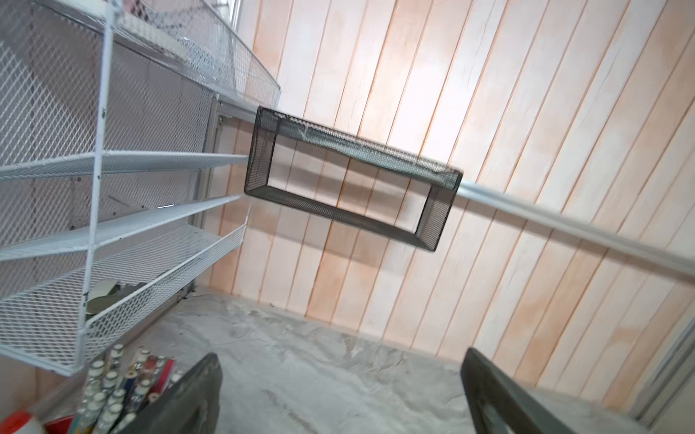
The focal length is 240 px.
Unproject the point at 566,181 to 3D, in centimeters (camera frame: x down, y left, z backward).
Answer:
(-8.1, -47.3, -51.0)

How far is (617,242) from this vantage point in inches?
19.97

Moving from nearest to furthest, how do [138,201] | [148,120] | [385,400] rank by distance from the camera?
[148,120], [138,201], [385,400]

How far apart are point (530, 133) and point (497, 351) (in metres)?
0.473

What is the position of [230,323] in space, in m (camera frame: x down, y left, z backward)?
(0.185, 0.216, -0.474)

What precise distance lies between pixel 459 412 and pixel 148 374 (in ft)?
1.643

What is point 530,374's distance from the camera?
600 mm

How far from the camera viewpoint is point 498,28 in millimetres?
454

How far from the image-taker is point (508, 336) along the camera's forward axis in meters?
0.583

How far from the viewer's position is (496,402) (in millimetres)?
74

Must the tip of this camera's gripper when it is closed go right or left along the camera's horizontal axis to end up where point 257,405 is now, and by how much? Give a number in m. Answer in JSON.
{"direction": "left", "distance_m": 0.121}

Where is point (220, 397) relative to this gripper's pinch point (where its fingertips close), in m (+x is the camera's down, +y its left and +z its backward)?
(0.182, 0.170, -0.248)

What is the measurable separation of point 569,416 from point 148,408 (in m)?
0.794

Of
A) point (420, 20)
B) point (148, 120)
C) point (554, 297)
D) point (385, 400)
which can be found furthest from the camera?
point (554, 297)

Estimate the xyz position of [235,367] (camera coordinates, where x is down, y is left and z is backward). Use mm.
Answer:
(220, 169, -392)

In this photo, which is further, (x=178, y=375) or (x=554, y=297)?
(x=554, y=297)

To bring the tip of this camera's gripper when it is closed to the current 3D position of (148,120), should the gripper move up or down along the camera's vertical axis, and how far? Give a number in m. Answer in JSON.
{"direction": "up", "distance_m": 0.178}

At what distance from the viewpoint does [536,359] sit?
593 millimetres

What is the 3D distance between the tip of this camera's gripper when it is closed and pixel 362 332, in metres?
0.526

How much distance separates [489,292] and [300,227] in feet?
1.499

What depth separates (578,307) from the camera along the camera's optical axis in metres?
0.569

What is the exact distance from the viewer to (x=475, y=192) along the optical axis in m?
0.493

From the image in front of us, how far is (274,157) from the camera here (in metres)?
0.504

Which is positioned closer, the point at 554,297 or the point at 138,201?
the point at 138,201

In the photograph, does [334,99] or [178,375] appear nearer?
[178,375]

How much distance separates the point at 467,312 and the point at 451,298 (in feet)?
0.170

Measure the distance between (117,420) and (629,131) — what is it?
0.845m
